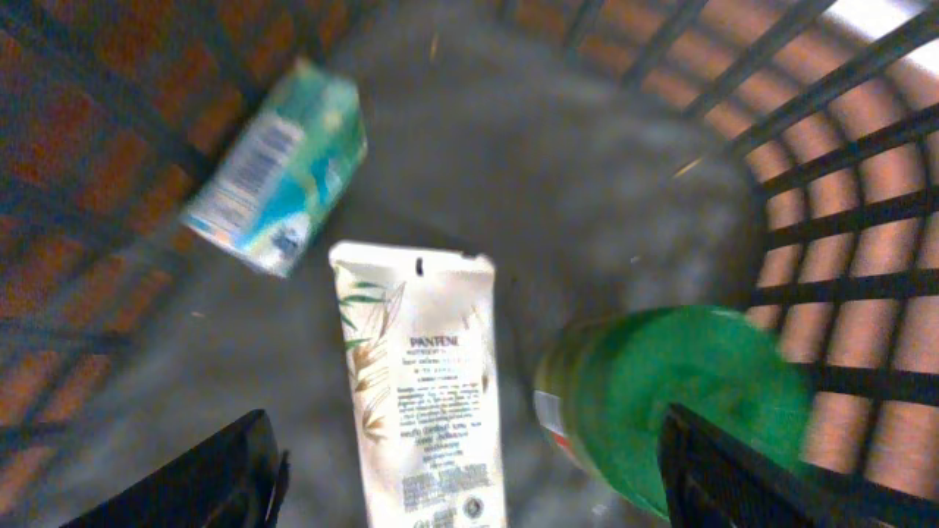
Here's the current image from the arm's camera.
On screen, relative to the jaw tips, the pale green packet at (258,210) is higher.
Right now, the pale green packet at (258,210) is 0.11 meters from the gripper tips.
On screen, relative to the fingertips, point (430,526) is lower.
